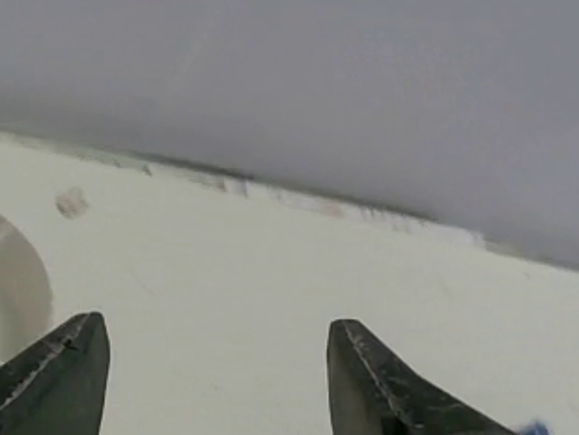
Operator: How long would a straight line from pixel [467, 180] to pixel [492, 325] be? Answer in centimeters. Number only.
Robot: 15.1
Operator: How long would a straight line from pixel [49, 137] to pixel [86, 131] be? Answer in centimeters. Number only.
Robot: 3.3
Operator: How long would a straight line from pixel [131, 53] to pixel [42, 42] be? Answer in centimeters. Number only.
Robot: 6.9
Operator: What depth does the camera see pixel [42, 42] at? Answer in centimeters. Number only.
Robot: 56.0
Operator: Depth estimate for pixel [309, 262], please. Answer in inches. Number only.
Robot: 26.7
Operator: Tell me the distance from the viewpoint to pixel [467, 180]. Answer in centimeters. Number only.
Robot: 77.5
